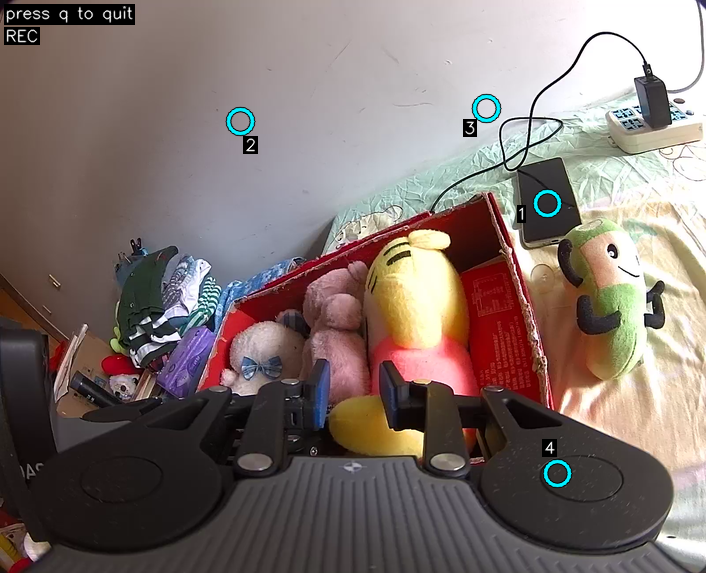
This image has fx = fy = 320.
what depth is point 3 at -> 48.1 centimetres.
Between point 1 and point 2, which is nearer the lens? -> Point 1.
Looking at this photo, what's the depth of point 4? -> 4.6 centimetres.
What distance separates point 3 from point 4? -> 58.8 centimetres.
